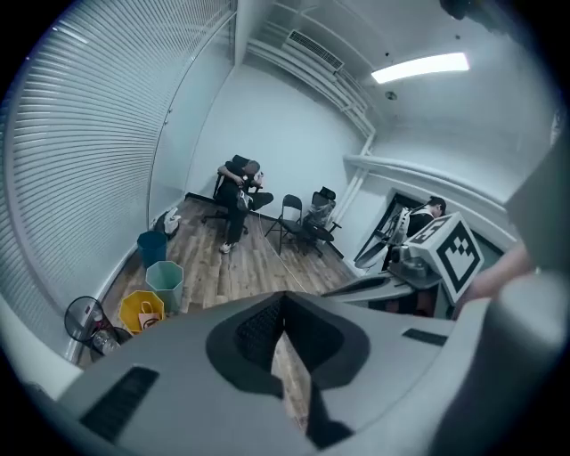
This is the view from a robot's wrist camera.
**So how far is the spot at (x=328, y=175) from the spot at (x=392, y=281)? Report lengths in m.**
Approx. 2.961 metres

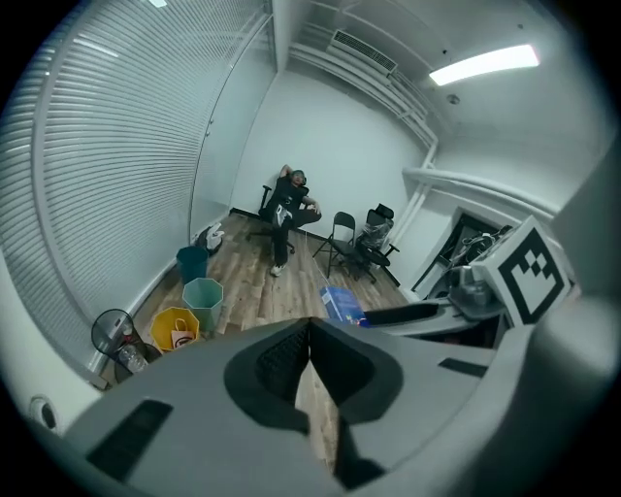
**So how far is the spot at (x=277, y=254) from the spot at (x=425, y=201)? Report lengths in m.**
Approx. 2.862 metres

